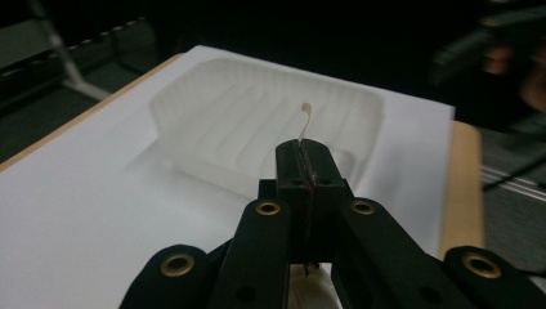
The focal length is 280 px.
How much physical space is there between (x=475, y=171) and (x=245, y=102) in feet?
1.039

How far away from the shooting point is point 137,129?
1.334ft

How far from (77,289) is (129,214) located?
81 millimetres

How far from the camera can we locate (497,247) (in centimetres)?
94.3

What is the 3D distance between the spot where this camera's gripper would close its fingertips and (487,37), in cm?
17.7

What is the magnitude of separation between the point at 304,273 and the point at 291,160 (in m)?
0.036

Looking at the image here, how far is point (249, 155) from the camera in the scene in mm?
284

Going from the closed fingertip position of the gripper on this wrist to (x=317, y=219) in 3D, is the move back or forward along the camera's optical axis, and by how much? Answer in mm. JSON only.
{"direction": "back", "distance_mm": 32}

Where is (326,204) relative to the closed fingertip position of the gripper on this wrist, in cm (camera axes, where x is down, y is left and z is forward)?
(0.7, -0.6, -3.4)

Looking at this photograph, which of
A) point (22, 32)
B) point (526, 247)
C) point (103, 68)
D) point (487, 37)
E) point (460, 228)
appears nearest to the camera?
point (487, 37)

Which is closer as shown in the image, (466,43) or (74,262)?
(466,43)

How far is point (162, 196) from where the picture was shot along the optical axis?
12.71 inches

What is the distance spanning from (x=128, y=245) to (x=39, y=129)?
154.1 cm

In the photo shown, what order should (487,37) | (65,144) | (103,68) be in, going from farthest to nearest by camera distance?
(103,68) → (65,144) → (487,37)

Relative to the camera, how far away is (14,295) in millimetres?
247

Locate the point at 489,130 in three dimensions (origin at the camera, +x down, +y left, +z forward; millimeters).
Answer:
(-114, -1020, 1305)

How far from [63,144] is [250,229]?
427mm

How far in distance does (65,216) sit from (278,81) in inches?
11.43

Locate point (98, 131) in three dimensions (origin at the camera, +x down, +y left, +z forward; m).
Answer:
(-0.033, 0.253, 0.402)

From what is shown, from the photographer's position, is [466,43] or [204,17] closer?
[466,43]

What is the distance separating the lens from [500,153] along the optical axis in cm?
121.7

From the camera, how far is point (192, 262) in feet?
0.189

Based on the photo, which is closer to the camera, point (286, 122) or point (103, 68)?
point (286, 122)

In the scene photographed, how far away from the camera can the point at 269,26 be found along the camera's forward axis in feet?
3.781

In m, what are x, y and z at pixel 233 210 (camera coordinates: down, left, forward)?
(0.062, 0.044, 0.310)

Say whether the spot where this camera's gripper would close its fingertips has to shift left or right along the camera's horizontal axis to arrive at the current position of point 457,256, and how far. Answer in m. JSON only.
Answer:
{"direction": "right", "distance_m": 0.029}

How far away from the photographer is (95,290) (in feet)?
0.821
